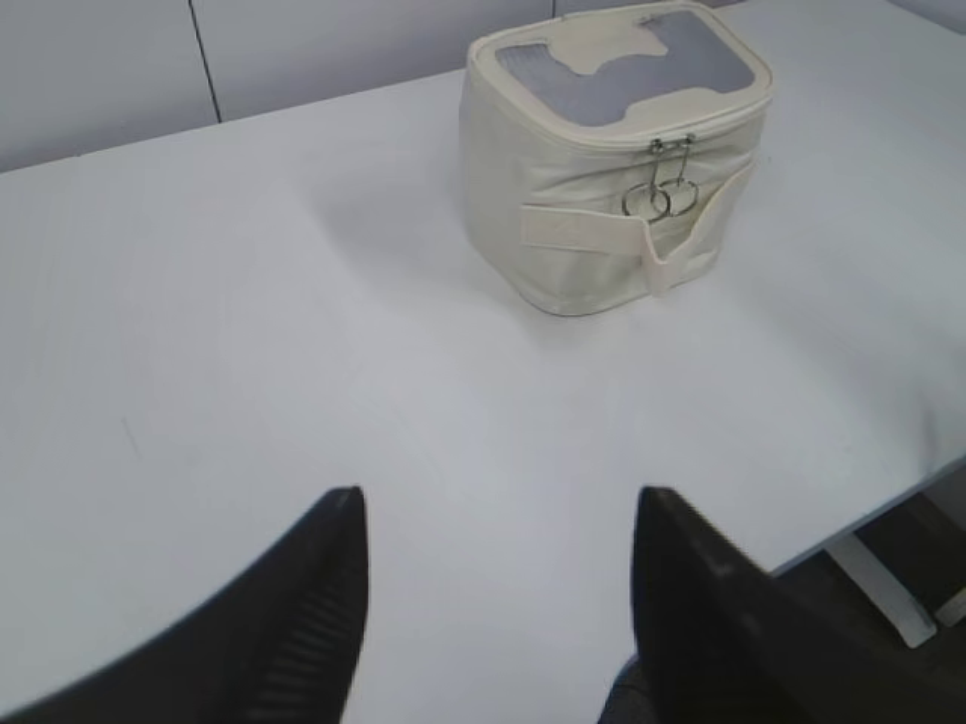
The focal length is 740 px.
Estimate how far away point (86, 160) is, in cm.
60.7
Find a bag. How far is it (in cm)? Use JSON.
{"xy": [612, 121], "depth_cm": 41.7}
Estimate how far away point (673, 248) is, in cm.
47.4
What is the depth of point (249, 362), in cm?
46.0
